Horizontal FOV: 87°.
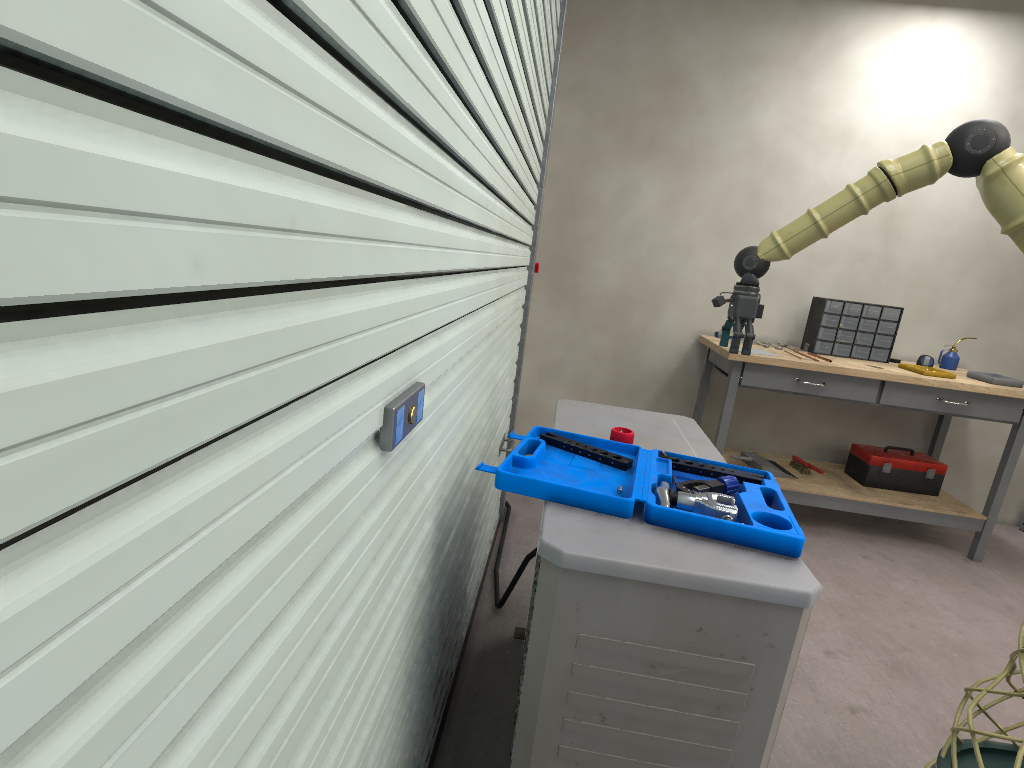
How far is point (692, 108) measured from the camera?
2976mm

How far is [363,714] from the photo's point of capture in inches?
26.92

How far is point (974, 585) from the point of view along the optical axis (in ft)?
8.254

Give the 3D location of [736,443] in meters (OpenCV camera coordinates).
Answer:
(1.384, 0.367, 3.353)

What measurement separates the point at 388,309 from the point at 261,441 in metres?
0.236

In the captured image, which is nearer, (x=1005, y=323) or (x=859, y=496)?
(x=859, y=496)

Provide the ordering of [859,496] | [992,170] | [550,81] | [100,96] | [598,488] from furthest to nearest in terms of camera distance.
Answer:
[859,496], [550,81], [992,170], [598,488], [100,96]

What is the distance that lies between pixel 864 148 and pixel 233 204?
354.1 centimetres

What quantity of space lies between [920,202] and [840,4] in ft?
3.652

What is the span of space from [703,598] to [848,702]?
137.4cm

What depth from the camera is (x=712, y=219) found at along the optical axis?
3.088 meters

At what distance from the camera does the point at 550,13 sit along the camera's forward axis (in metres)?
1.796

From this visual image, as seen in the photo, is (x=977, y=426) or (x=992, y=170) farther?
(x=977, y=426)

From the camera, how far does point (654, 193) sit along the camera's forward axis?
10.142ft

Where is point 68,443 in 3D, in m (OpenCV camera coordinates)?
(-0.169, 0.023, 0.208)

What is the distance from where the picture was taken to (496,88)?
39.43 inches

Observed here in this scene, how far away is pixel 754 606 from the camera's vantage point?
784 millimetres

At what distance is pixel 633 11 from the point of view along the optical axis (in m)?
2.905

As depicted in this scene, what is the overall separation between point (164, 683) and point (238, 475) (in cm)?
11.2

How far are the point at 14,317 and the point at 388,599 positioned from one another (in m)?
0.627

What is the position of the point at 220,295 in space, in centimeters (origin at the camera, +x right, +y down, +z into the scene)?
(-16.4, -5.0, 30.6)

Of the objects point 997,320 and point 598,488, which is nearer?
point 598,488

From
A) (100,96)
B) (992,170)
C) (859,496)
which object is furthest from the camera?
(859,496)
